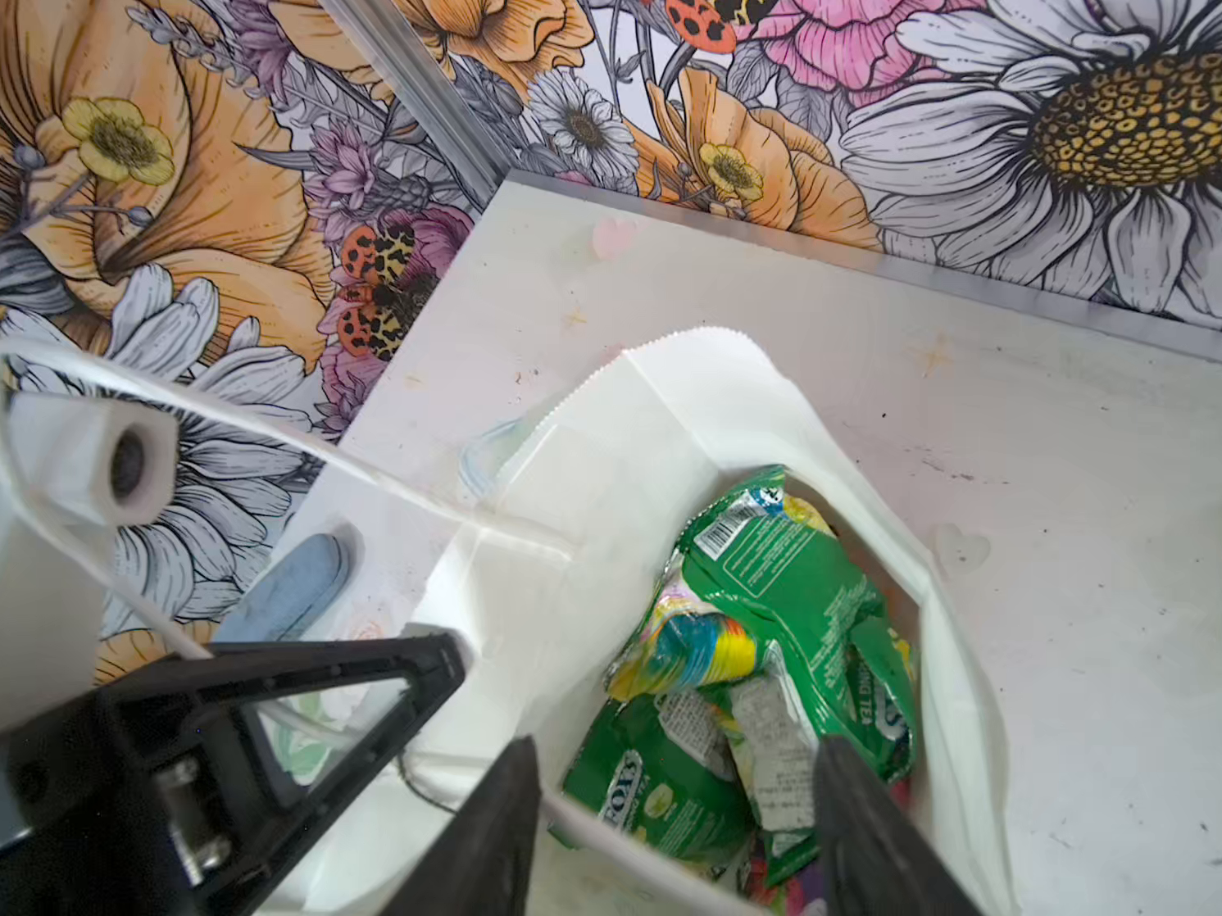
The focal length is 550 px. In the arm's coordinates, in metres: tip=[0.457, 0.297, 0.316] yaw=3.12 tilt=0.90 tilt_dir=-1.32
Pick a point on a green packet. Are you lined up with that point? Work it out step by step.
Green packet: at (651, 774)
Where the gripper would land, going straight down: (803, 721)
Error right in the image ≈ -0.081 m
Error up in the image ≈ -0.025 m
Image right, in the arm's axes = (cos(yaw), sin(yaw)) = (cos(3.12), sin(3.12)) = (-1.000, 0.022)
Image up, in the arm's axes = (-sin(yaw), cos(yaw)) = (-0.022, -1.000)
Move = error right · image right + error up · image up = -0.081 · (-1.000, 0.022) + (-0.025) · (-0.022, -1.000) = (0.082, 0.023) m
Goal = tip + move = (0.457, 0.297) + (0.082, 0.023) = (0.539, 0.320) m
Distance to move = √(0.082² + 0.023²) = 0.085 m
Lined up (within 0.02 m)? 0.085 ≥ 0.02, so no
